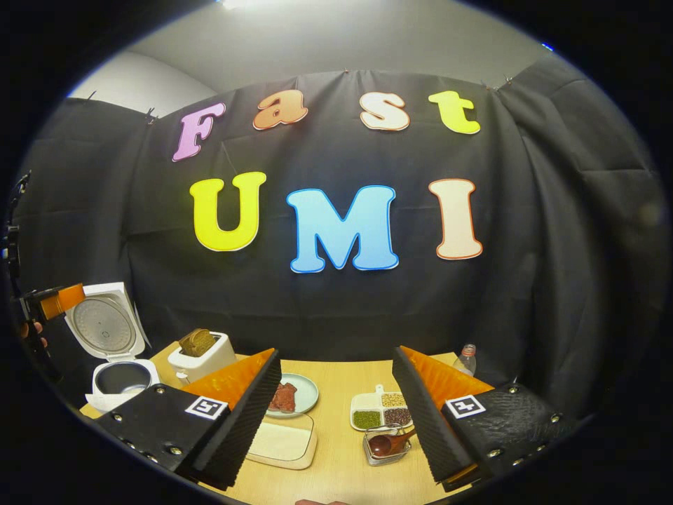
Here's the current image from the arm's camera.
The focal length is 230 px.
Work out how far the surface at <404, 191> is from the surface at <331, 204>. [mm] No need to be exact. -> 241 mm
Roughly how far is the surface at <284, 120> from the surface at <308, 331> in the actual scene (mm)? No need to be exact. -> 874 mm
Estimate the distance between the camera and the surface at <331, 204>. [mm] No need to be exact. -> 699 mm
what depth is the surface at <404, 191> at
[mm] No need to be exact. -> 681 mm
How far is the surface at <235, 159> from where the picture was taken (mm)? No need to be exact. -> 708 mm
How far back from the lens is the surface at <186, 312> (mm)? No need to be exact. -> 742 mm
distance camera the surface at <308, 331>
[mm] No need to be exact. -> 721 mm
